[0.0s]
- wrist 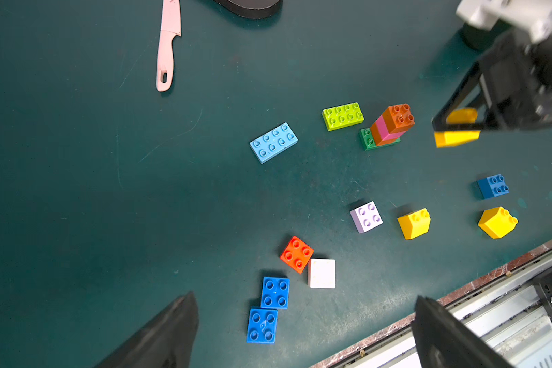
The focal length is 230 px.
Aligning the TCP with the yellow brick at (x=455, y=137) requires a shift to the right.
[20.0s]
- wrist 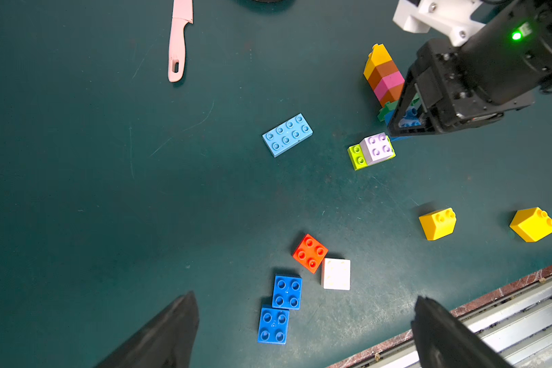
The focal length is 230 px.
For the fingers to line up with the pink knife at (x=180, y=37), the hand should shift 18 cm to the left.
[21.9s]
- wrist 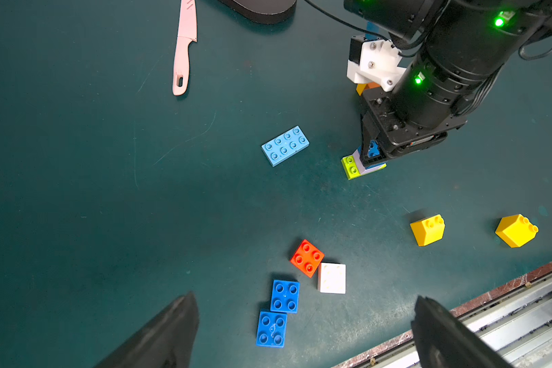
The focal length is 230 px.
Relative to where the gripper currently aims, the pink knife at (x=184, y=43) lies 19 cm to the left and 11 cm up.
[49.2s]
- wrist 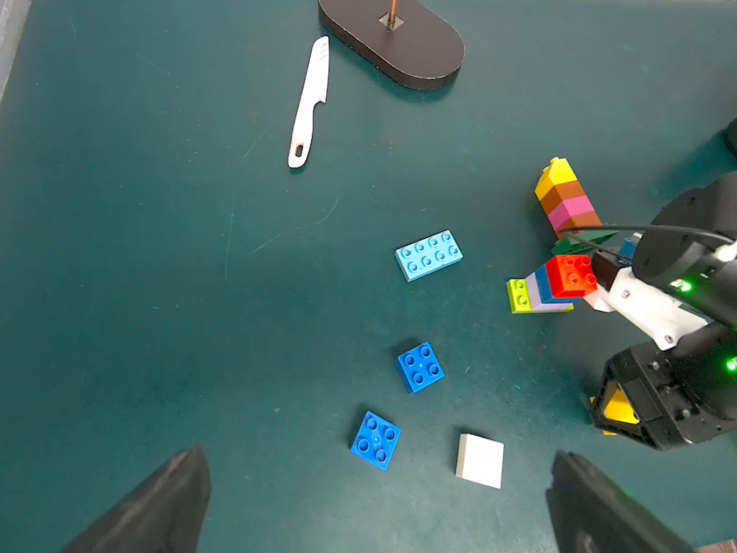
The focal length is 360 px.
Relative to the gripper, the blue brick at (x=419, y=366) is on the right.
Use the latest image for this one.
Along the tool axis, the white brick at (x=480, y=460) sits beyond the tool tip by 14 cm.
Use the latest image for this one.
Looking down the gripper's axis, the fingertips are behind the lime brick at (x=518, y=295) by 25 cm.
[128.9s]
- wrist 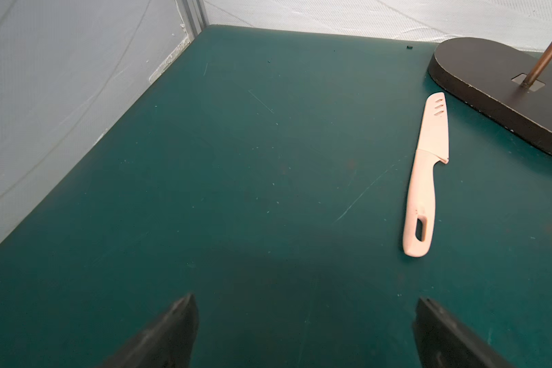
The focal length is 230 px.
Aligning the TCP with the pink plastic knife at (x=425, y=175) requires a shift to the right.
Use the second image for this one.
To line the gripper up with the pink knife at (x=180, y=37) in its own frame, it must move 11 cm up.
